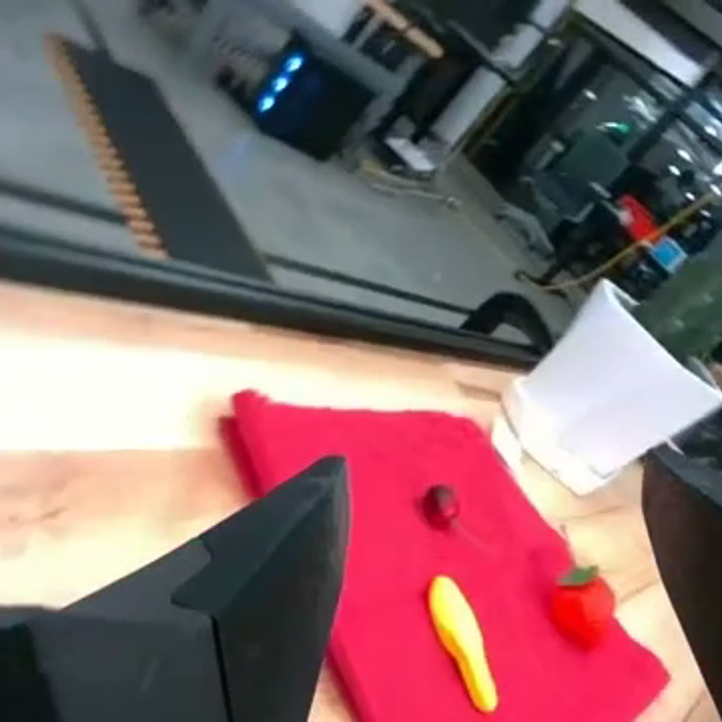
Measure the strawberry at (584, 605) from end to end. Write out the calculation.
True span ≈ 4.1 cm
Edge pixels: (559, 580), (610, 631)
Span in pixels = √((610 − 559)² + (631 − 580)²) = 72 px
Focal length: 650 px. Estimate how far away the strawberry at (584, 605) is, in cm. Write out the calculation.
Distance = focal length × true span / span in pixels = 650 × 4.1 / 72 = 37.0 cm
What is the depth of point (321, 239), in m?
2.75
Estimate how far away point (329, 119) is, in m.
3.31
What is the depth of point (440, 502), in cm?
37.8
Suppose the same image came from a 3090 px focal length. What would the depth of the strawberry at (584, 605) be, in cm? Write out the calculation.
Distance = focal length × true span / span in pixels = 3090 × 4.1 / 72 = 176.0 cm
